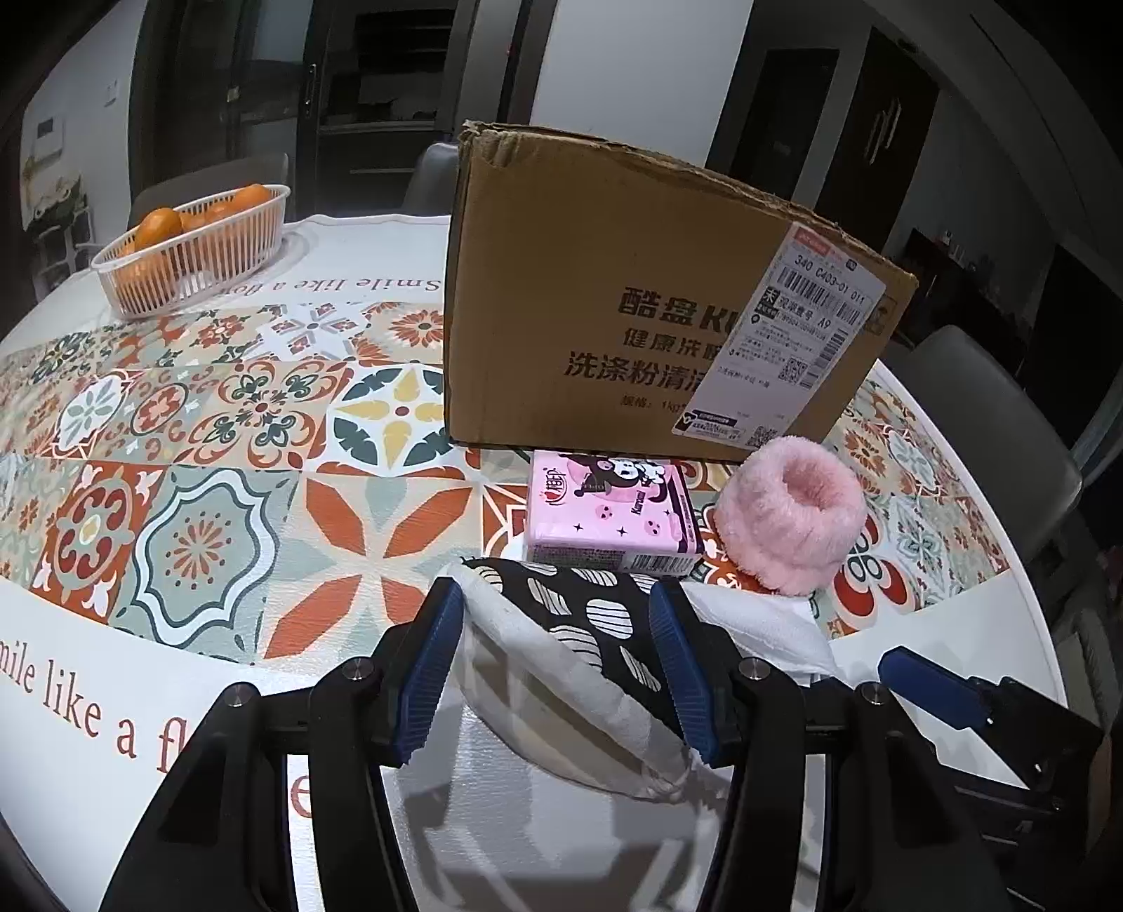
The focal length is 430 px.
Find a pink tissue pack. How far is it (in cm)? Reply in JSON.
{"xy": [594, 511], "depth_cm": 17.0}
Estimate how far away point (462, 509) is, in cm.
19.4
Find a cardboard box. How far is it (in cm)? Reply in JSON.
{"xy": [563, 223], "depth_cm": 13.6}
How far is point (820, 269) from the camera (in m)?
0.150
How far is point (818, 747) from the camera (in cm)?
6.1
